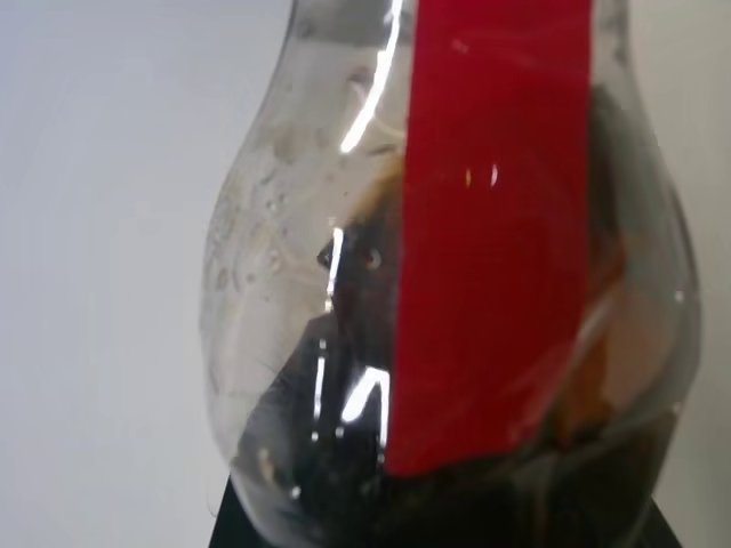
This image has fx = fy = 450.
farther from viewpoint the surface at (490,355) vs the surface at (440,459) ... the surface at (490,355)
the surface at (531,529) camera depth ... 8 centimetres
nearer to lens (the surface at (415,512) / the surface at (449,409)) ... the surface at (415,512)
camera range to the surface at (512,492) ... 8 centimetres
range to the surface at (586,528) ... 8 centimetres
